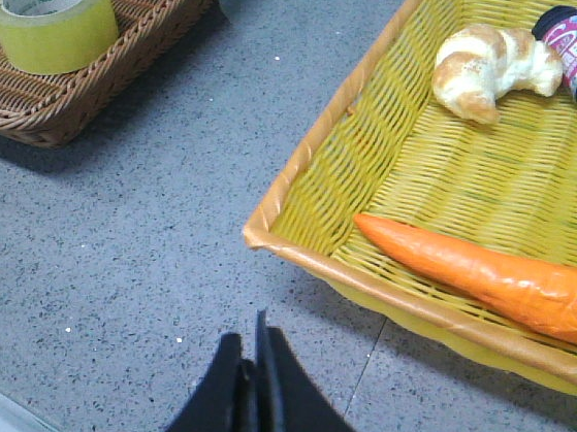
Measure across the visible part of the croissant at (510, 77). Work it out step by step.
True size ≈ 9.5 cm
Edge pixels: (434, 67), (560, 85)
Size in pixels = √((560 - 434)² + (85 - 67)²) = 127 px
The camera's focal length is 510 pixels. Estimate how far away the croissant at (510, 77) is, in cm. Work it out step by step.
Depth = focal length · true size / size in pixels = 510 · 9.5 / 127 = 38.1 cm
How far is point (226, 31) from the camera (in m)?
0.524
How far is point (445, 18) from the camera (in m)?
0.440
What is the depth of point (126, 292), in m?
0.344
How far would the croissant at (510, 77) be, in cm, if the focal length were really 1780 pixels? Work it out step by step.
Depth = focal length · true size / size in pixels = 1780 · 9.5 / 127 = 133.1 cm
